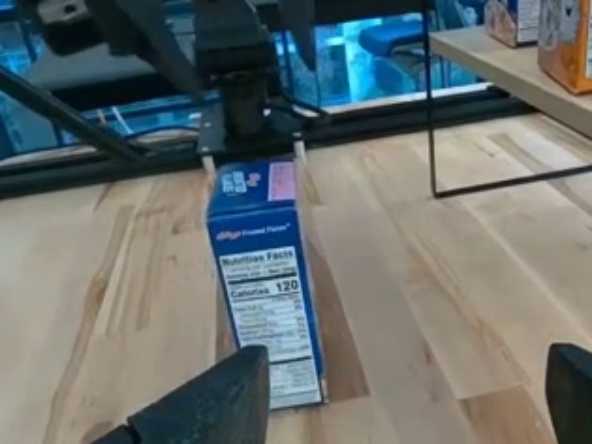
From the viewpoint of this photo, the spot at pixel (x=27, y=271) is 55 cm away.
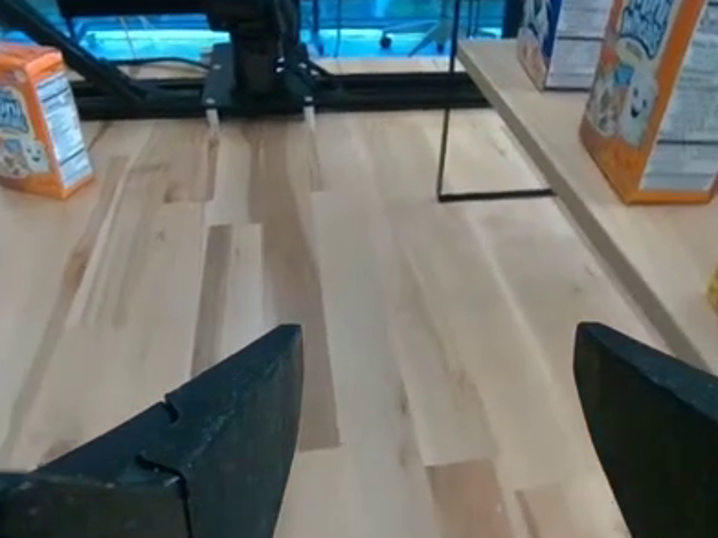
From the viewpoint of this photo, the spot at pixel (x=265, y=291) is 44 cm away.
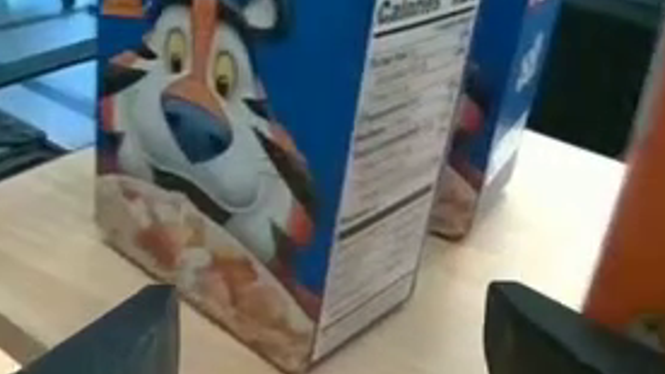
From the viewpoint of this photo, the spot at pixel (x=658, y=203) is 9 cm away.
